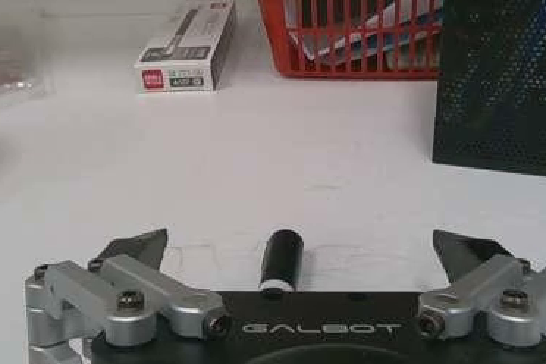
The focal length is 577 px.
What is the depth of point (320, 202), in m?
0.295
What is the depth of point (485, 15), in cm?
27.1
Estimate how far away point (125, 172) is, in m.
0.331
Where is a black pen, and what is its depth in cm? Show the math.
Location: (284, 260)
Edges: (263, 258), (301, 264)
Size in the image = sqrt((301 - 263)**2 + (264 - 258)**2) = 38 px
Physical size ~ 1.6 cm
Distance = focal length * physical size / size in the image = 577 * 1.6 / 38 = 24.3 cm
